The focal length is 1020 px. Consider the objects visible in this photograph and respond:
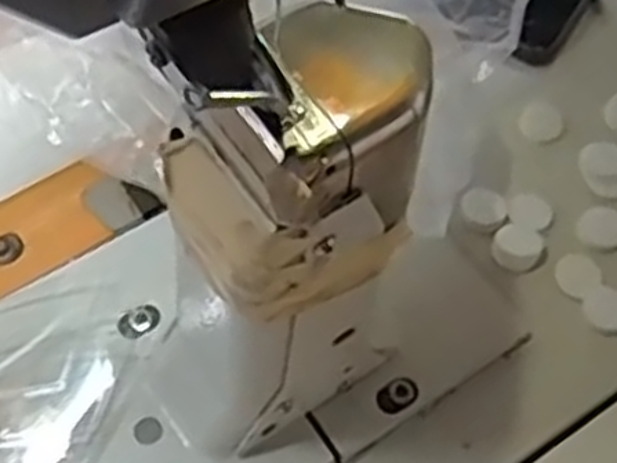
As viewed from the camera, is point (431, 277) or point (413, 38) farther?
point (431, 277)

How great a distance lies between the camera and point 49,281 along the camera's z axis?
0.439 meters

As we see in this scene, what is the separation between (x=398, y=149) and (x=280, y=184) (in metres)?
0.037

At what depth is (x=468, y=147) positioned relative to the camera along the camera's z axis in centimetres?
38.8

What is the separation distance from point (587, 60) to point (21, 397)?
0.343 m

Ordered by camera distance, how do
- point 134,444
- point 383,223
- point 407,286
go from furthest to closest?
1. point 407,286
2. point 134,444
3. point 383,223

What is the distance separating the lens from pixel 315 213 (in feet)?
0.913

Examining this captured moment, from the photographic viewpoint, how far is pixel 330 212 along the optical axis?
0.281 m

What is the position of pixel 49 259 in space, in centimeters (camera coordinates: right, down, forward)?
(-11.4, 1.2, 44.8)

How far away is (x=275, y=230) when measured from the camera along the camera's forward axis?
27.7 cm

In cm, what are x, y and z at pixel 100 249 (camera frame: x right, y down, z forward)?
(-9.1, 0.8, 44.5)

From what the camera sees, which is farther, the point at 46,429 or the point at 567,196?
the point at 567,196

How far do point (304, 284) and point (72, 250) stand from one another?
176mm

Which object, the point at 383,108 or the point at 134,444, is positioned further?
the point at 134,444

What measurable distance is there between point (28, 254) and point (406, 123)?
0.232 metres

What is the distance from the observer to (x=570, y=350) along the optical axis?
433 millimetres

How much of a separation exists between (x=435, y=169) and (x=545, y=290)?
3.67 inches

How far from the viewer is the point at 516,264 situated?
0.448 metres

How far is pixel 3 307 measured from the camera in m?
0.433

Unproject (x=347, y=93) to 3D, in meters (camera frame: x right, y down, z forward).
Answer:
(0.010, -0.037, 0.275)

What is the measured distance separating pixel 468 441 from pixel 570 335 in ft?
0.217

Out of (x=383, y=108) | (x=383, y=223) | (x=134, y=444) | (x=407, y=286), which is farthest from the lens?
(x=407, y=286)

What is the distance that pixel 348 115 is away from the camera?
0.271m
